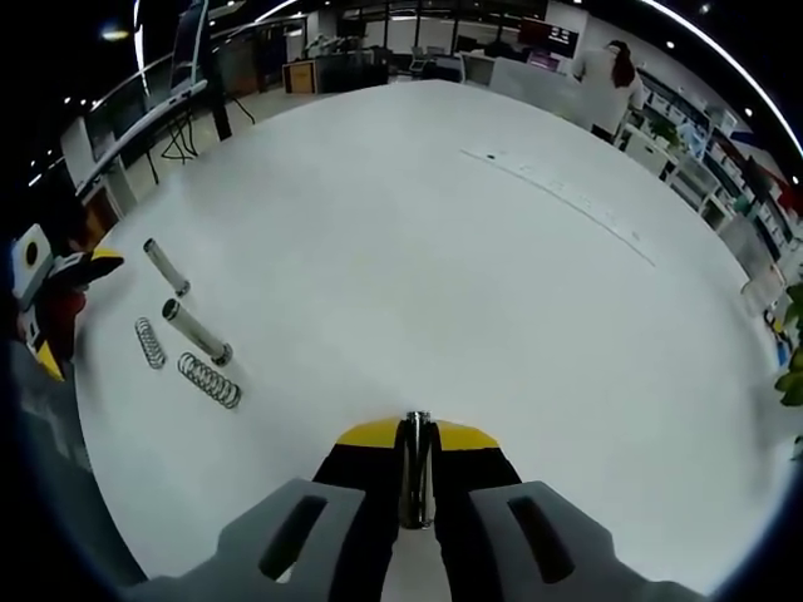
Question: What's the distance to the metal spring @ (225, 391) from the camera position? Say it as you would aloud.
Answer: twelve centimetres

